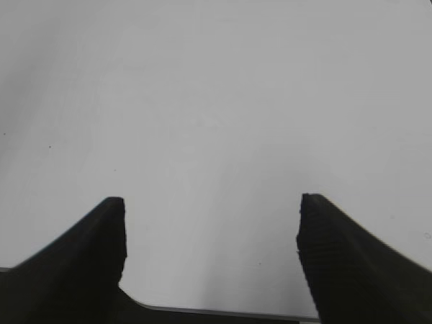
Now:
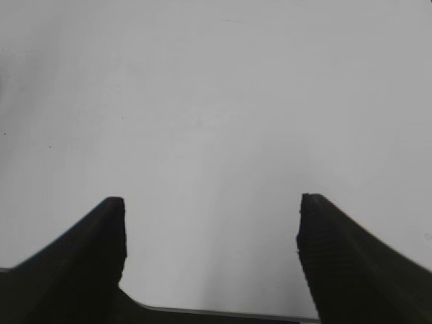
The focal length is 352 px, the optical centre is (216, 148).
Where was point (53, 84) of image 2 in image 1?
[52, 84]
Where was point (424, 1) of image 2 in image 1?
[423, 1]
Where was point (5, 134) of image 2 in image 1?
[4, 134]
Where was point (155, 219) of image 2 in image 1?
[155, 219]
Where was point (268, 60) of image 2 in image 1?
[267, 60]
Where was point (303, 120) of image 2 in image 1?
[302, 120]
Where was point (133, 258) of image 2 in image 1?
[133, 259]
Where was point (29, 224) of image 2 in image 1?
[29, 224]
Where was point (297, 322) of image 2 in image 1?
[297, 322]
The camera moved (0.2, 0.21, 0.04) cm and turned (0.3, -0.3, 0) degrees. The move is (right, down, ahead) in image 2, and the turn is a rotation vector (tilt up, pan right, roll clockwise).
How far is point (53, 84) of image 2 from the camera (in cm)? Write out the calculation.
Match in image 1: (52, 84)
Lens distortion: small
Corrected for the turn = (52, 84) rotated by (-0.3, 0.3, 0) degrees = (54, 86)
Parallax in y = 86 - 84 = 2 px, too small to triangulate
Depth by eye ~ 49.8 cm
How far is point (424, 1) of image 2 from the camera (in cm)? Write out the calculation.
Match in image 1: (423, 1)
Lens distortion: small
Corrected for the turn = (423, 1) rotated by (-0.3, 0.3, 0) degrees = (425, 3)
Parallax in y = 3 - 1 = 2 px, too small to triangulate
Depth by eye ~ 60.0 cm
